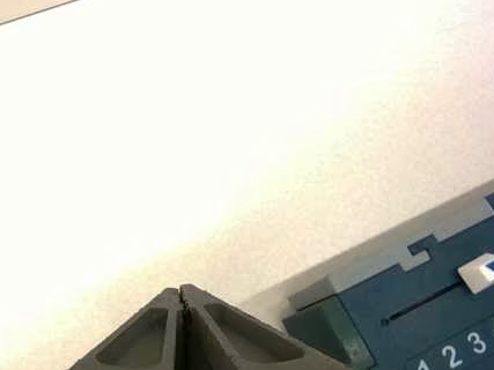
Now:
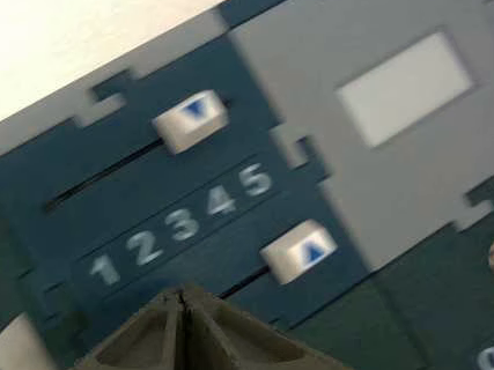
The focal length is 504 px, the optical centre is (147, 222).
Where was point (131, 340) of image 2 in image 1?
on the gripper
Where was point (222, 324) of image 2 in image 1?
on the gripper
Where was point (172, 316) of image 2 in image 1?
on the gripper
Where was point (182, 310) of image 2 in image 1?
on the gripper
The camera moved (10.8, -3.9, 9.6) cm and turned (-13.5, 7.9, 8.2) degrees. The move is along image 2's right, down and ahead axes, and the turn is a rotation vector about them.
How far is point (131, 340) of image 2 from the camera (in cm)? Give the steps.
Match in image 1: it moves with the camera, so can't triangulate
Estimated depth ~ 9.9 cm
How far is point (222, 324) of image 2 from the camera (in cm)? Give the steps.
Match in image 1: it moves with the camera, so can't triangulate
Estimated depth ~ 10.8 cm
